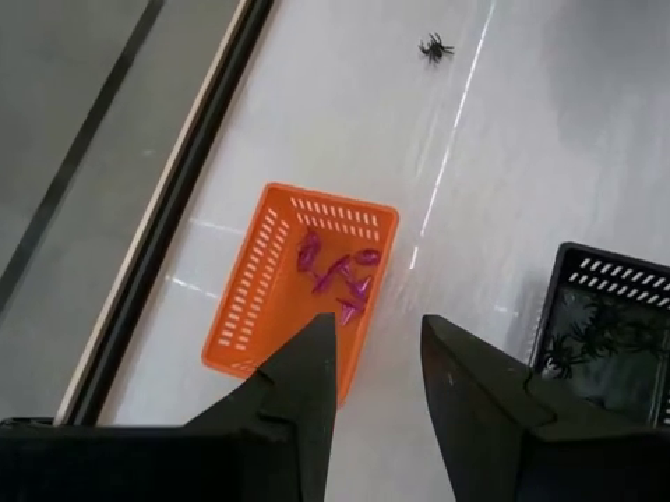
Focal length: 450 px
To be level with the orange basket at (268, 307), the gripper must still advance 25.7 cm.
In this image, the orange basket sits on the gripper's left.
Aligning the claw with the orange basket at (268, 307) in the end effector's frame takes 7.2 cm left and 12.1 cm down.
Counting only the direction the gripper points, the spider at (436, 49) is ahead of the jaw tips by 39.1 cm.
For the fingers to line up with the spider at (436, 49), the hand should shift 8.4 cm right.
